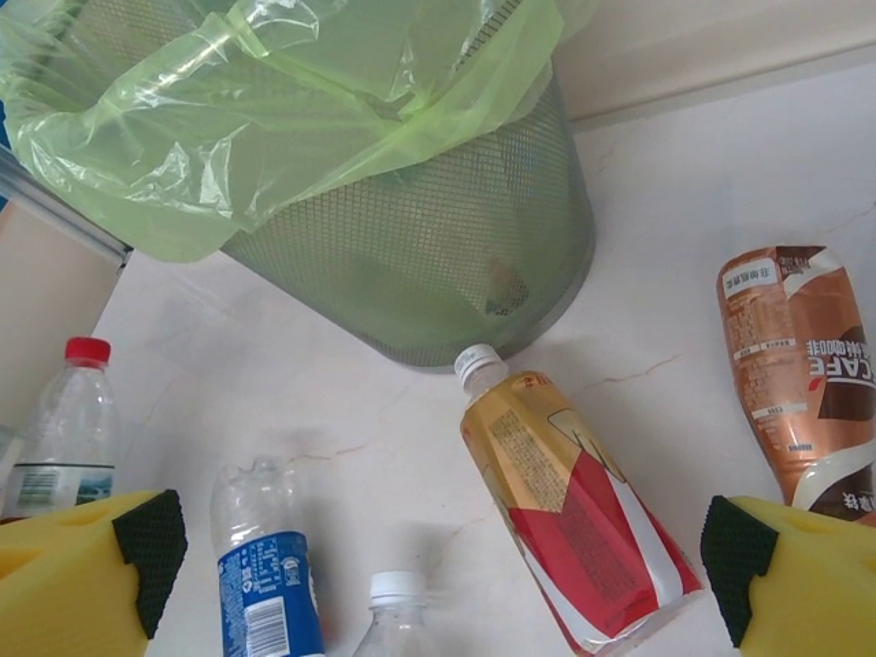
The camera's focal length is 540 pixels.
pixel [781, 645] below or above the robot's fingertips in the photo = below
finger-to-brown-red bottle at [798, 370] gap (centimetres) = 22.8
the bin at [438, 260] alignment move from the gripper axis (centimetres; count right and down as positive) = [-0.2, 2.3]
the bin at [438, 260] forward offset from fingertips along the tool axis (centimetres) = 20.1
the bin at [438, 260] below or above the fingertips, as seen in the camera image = above
